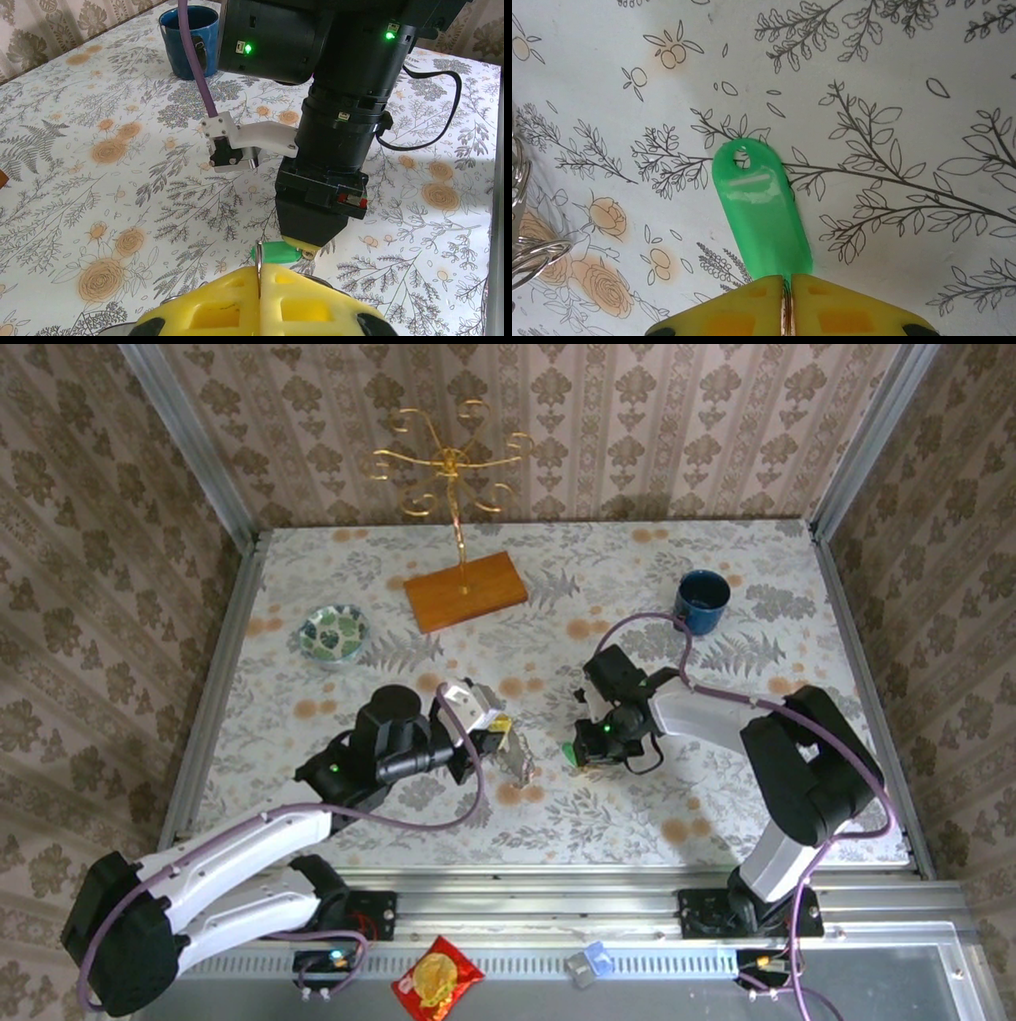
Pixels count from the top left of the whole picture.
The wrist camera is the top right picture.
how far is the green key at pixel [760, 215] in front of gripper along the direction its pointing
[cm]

0.8

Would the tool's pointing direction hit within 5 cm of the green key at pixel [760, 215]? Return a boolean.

True

